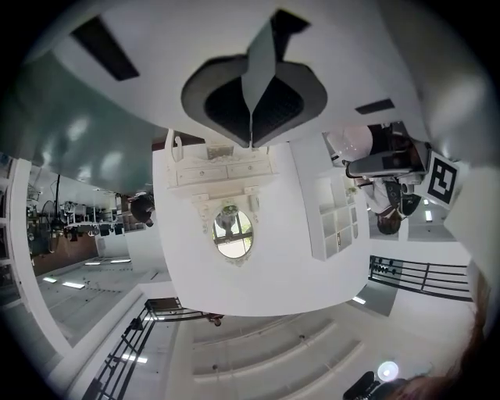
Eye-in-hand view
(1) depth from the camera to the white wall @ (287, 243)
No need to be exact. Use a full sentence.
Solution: The camera is separated from the white wall @ (287, 243) by 1.4 m.
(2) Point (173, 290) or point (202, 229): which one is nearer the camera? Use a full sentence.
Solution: Of the two, point (173, 290) and point (202, 229), the one nearest the camera is point (202, 229).
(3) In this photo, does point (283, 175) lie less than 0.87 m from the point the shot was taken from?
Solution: No.
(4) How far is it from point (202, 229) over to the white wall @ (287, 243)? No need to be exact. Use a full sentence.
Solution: Point (202, 229) and the white wall @ (287, 243) are 1.0 m apart.
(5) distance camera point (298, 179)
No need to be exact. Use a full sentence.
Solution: The z-distance from the camera to point (298, 179) is 1.6 m.
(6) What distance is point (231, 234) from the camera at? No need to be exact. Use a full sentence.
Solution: Looking through the camera, point (231, 234) is about 1.3 m away.
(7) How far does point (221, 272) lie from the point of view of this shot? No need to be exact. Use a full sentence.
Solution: From the lens, point (221, 272) is about 1.2 m away.
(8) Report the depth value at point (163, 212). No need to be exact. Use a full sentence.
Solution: The range from the camera to point (163, 212) is 1.1 m.
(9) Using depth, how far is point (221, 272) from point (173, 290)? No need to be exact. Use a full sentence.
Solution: The distance from point (221, 272) to point (173, 290) is 2.3 m.
